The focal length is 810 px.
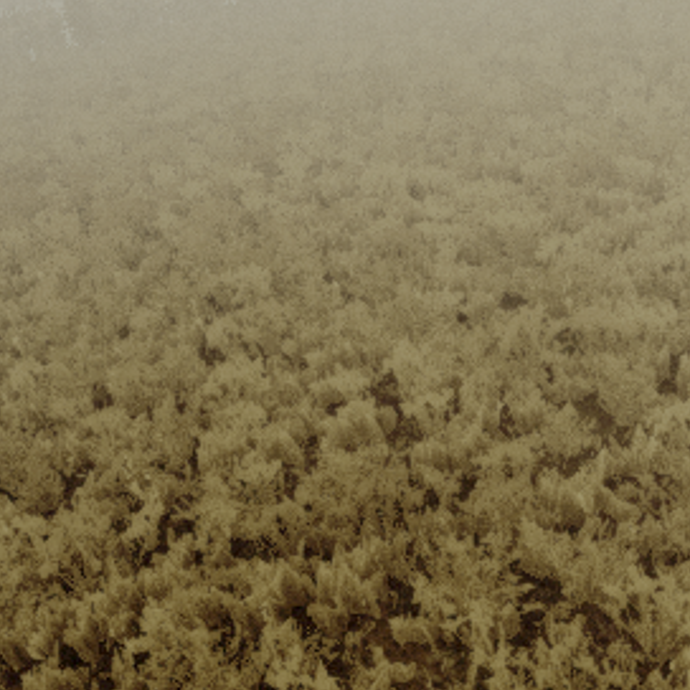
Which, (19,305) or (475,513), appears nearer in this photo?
(475,513)

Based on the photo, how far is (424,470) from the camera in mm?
6622

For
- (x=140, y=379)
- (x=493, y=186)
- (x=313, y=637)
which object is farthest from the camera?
(x=493, y=186)

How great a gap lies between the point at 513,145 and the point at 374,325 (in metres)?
5.59

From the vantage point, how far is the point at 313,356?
323 inches

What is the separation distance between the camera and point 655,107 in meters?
11.3

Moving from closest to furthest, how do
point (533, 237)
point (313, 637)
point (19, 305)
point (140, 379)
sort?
1. point (313, 637)
2. point (140, 379)
3. point (533, 237)
4. point (19, 305)

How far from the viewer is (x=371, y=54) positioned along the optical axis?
16514mm

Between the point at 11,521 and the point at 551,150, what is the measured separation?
8.29m

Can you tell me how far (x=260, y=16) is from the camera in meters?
22.0

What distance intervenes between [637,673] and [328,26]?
1712 centimetres

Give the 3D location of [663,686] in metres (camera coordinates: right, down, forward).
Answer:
(1.80, 1.89, 5.04)

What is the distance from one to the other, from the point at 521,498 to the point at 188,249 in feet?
19.7

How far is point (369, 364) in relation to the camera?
8282 millimetres

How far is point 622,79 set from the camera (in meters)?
12.5

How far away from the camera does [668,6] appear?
49.3ft

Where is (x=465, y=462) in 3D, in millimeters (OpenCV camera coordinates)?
(970, 913, 6881)

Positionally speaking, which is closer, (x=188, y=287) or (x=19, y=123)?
(x=188, y=287)

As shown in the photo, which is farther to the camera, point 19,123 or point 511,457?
point 19,123

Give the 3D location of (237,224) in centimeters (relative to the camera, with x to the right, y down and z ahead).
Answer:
(-158, -180, 1165)

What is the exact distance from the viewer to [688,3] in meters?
15.7

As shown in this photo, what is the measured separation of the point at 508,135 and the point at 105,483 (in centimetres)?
740

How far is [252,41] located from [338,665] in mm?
16516
